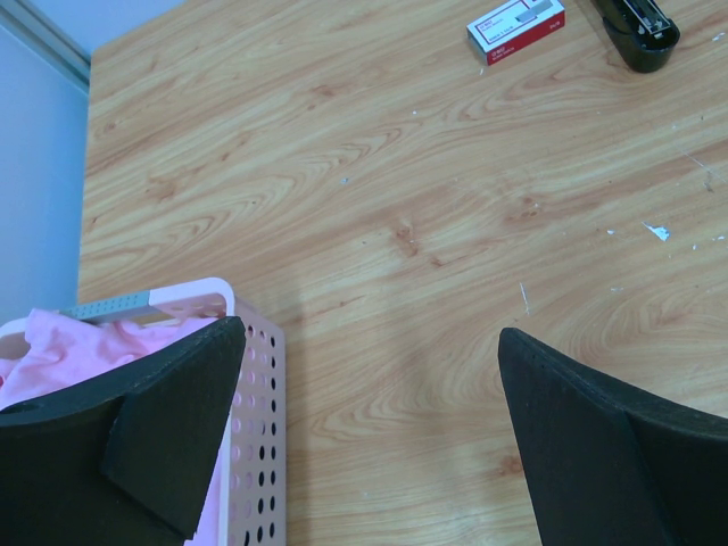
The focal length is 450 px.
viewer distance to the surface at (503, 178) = 0.330 m
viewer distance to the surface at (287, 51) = 0.455 m
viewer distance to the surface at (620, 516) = 0.075 m
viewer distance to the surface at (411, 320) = 0.315 m
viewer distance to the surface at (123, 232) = 0.440 m
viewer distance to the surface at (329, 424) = 0.308 m
